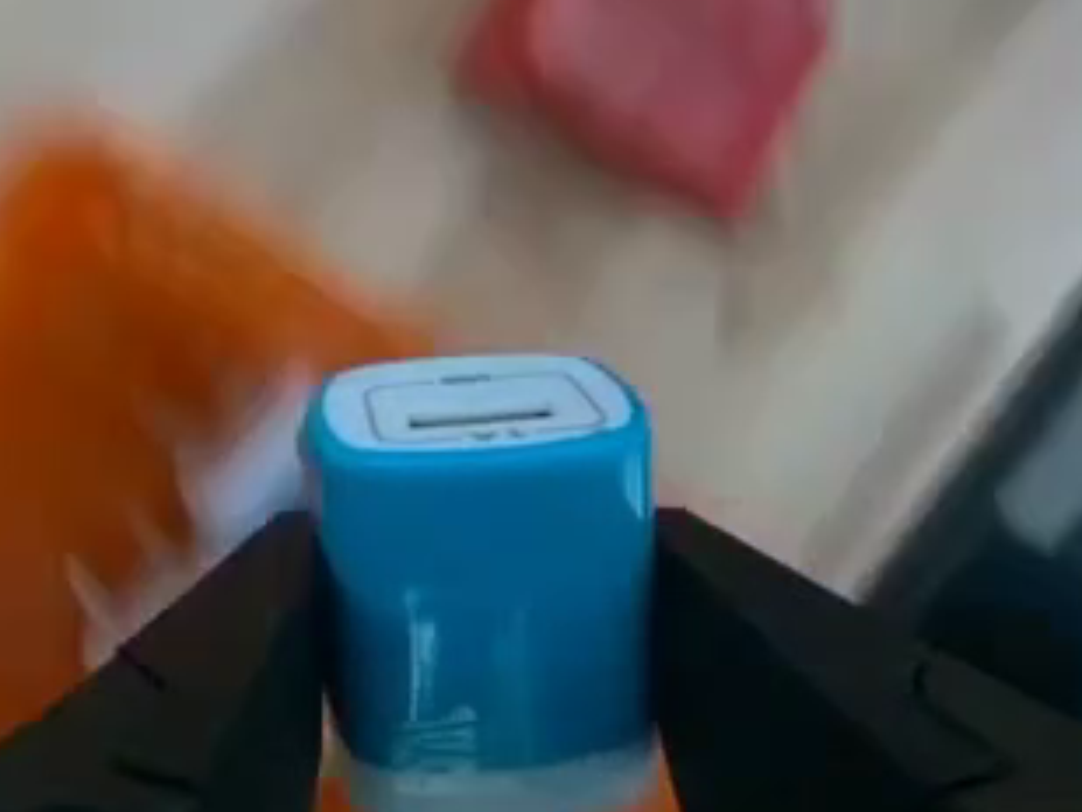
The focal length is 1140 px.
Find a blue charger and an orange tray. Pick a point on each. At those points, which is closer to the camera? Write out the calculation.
Blue charger: at (474, 449), depth ≈ 8.4 cm
Orange tray: at (117, 313), depth ≈ 19.2 cm
Depths: 8.4 < 19.2
Answer: blue charger
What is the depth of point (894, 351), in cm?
25.8
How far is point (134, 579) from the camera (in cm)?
20.0
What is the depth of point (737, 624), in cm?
8.2
